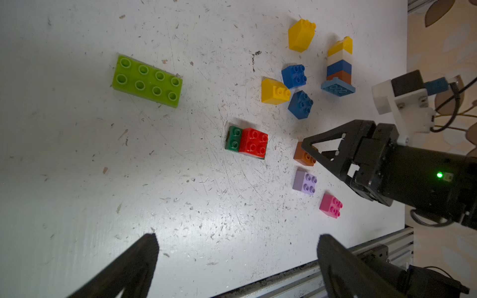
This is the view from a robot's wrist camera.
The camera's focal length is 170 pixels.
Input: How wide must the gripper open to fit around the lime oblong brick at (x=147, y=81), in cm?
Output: 3 cm
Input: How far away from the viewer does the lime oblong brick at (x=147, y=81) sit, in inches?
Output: 7 in
